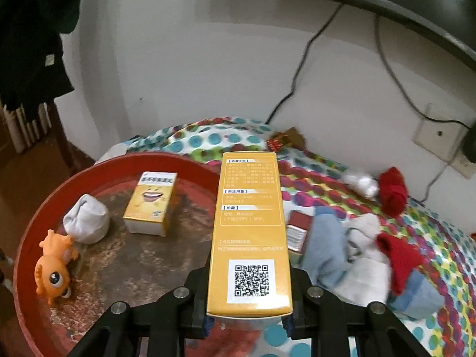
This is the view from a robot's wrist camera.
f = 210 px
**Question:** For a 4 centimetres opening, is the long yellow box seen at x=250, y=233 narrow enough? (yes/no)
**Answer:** yes

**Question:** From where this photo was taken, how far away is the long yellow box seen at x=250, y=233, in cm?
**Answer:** about 8.5 centimetres

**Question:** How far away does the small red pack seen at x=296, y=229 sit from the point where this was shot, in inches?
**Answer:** about 9.7 inches

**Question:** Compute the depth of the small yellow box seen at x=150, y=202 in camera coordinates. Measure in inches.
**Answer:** about 9.7 inches

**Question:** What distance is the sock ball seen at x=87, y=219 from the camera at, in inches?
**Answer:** about 7.7 inches

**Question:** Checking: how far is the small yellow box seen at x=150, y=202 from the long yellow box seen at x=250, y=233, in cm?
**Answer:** about 20.1 centimetres

